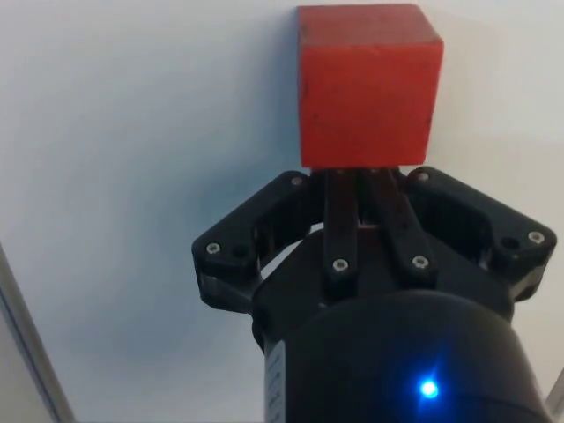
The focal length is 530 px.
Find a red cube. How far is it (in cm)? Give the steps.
Location: (371, 59)
Opposite edges: (300, 87), (437, 85)
Size in the image = √((437 − 300)² + (87 − 85)²) = 137 px
Real size ≈ 4.6 cm
Distance from the camera = focal length × real size / size in the image = 530 × 4.6 / 137 = 17.8 cm
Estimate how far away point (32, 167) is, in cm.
27.2
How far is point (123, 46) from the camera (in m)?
0.23
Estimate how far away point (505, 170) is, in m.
0.27
